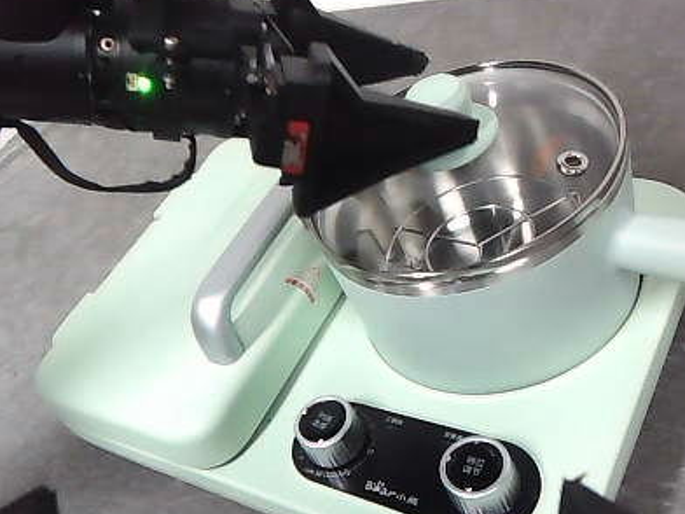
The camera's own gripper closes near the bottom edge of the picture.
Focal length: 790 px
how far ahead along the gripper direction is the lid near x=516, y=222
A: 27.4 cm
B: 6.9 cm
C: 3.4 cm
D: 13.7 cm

A

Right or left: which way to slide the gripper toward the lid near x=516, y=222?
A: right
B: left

A

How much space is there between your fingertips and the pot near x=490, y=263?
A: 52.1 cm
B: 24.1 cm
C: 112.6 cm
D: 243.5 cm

B

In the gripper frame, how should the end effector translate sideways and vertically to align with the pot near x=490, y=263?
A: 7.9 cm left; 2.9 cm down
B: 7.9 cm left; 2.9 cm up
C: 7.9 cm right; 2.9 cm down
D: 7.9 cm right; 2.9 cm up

C

